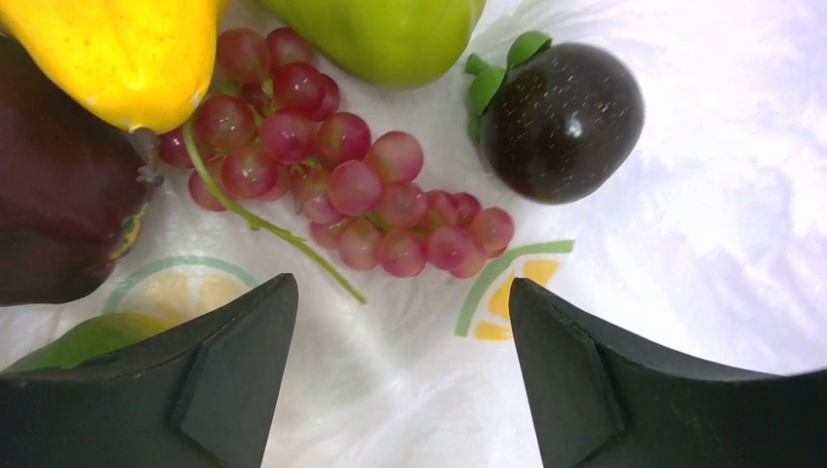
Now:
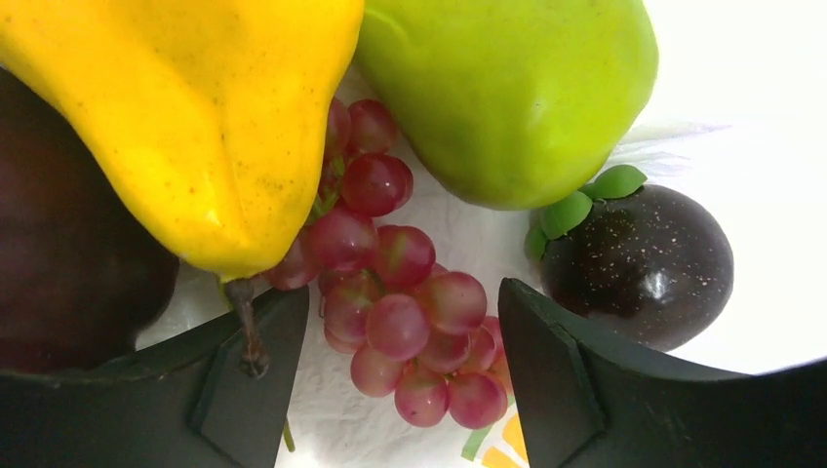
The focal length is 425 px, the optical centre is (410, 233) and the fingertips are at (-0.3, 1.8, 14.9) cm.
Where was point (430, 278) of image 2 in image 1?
[371, 147]
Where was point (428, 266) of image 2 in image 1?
[367, 142]
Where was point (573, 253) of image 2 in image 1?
[494, 116]
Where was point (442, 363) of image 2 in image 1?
[404, 215]
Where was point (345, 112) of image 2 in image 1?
[262, 41]
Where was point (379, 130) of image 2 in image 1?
[294, 49]
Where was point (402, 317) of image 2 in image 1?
[352, 173]
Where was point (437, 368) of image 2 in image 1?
[401, 220]
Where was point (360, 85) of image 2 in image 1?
[270, 20]
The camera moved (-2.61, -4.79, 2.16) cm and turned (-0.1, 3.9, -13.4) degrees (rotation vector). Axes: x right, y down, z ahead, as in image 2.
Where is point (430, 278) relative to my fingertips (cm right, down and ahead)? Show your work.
Match in image 1: (371, 147)
Lens distortion: small
With the camera's turn undone = (371, 147) rotated by (0.1, -3.9, 13.4) degrees = (363, 136)
Parallax in y = 136 - 278 = -142 px
Pixels from centre = 136 - 233 = -97 px
Depth = (focal length * move down - pixels from centre * move ahead) / parallax = (425 * (-4.79) - (-97) * 2.16) / (-142) = (-2035.75 - (-209.52)) / (-142) = -1826.23 / (-142) = 12.9 cm
Right of the camera = (x - centre x) * depth / focal length = (430 - 410) * 12.9 / 425 = 0.6 cm
Down from the camera = (y - centre y) * depth / focal length = (278 - 233) * 12.9 / 425 = 1.4 cm
From the fingertips = (right, down, depth) - fingertips = (0.6, 1.4, 12.9) - (-0.3, 1.8, 14.9) = (0.9, -0.4, -2.0) cm
Is that point where the fingertips would close? no
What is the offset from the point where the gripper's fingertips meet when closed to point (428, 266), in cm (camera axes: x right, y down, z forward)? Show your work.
Match in image 1: (367, 142)
Lens distortion: small
With the camera's turn undone = (367, 142) rotated by (0.1, -3.9, 13.4) degrees = (360, 130)
Parallax in y = 130 - 266 = -136 px
Pixels from centre = 130 - 233 = -103 px
Depth = (focal length * move down - pixels from centre * move ahead) / parallax = (425 * (-4.79) - (-103) * 2.16) / (-136) = (-2035.75 - (-222.48)) / (-136) = -1813.27 / (-136) = 13.3 cm
Right of the camera = (x - centre x) * depth / focal length = (428 - 410) * 13.3 / 425 = 0.6 cm
Down from the camera = (y - centre y) * depth / focal length = (266 - 233) * 13.3 / 425 = 1.0 cm
From the fingertips = (right, down, depth) - fingertips = (0.6, 1.0, 13.3) - (-0.3, 1.8, 14.9) = (0.9, -0.8, -1.6) cm
Is that point where the fingertips would close? maybe
